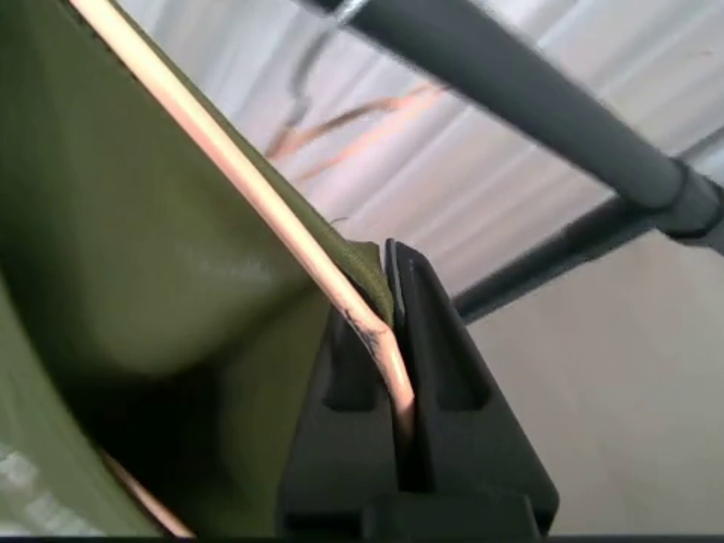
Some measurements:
From the surface at x=388, y=159 to the surface at x=641, y=279 it is 0.7m.
From the surface at x=676, y=112 to the surface at x=472, y=115 it is 0.5m.
From the surface at x=569, y=186 to the surface at x=613, y=340 it is 0.4m.
In camera coordinates, the surface at x=472, y=115 has a depth of 1.0m.
In this image, the depth of the surface at x=569, y=186 is roughly 1.3m.
Looking through the camera, the surface at x=676, y=112 is about 1.1m away.
The distance between the lens and the surface at x=641, y=279 is 1.2m.
